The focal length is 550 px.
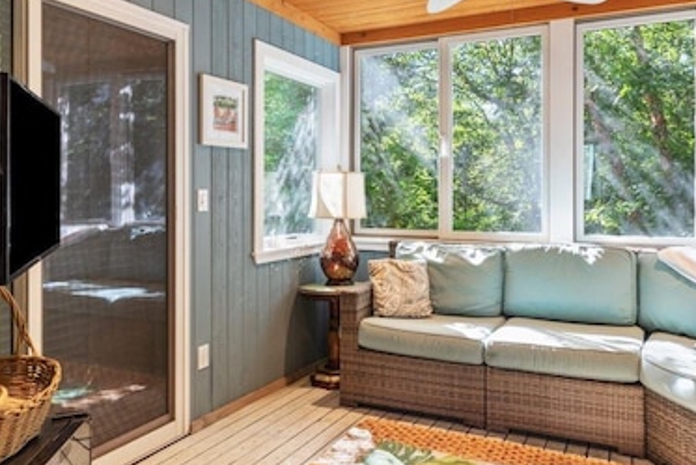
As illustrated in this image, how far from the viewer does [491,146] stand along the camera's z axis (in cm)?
383

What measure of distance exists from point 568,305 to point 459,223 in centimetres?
105

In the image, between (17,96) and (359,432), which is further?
(359,432)

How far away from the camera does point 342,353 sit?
3314mm

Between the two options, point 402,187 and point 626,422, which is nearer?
point 626,422

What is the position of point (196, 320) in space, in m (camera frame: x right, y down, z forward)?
(-0.78, 0.45, 2.97)

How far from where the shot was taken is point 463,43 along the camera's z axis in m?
3.86

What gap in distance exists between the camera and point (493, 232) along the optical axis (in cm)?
384

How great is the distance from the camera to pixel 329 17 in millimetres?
3811

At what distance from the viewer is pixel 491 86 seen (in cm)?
380

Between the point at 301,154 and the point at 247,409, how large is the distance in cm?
177

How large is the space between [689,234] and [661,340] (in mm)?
915

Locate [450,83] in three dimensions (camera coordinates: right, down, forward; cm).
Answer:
(77, -111, 393)

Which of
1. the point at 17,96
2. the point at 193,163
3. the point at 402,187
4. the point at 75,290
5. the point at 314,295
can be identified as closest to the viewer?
the point at 17,96

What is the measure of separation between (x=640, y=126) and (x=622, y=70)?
39 centimetres

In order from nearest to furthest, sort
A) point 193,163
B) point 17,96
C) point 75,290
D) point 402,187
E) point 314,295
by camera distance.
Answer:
point 17,96 < point 75,290 < point 193,163 < point 314,295 < point 402,187

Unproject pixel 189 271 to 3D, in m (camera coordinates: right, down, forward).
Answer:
(-0.80, 0.19, 2.89)

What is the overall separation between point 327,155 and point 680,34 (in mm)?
2539

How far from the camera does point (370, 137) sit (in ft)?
14.0

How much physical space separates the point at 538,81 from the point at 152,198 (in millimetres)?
2597

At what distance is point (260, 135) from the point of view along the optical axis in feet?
11.1

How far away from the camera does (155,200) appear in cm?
275
